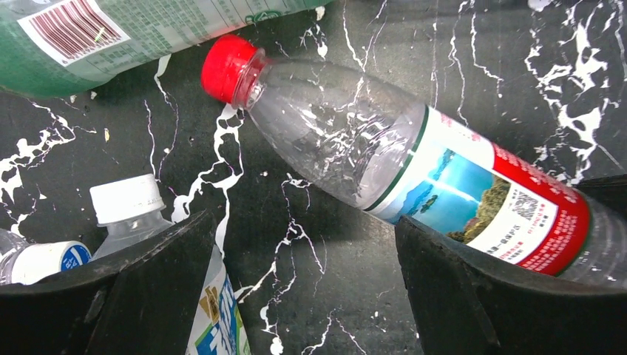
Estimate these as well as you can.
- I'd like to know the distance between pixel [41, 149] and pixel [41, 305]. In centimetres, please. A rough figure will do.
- 18 centimetres
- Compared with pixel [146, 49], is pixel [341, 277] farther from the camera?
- yes
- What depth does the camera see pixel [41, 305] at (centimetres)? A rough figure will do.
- 5 centimetres
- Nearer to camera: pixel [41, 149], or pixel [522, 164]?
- pixel [522, 164]
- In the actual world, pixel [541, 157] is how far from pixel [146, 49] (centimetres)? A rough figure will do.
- 23 centimetres
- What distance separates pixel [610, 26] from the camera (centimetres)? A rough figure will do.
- 19 centimetres
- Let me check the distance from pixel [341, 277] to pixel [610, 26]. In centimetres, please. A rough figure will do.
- 23 centimetres
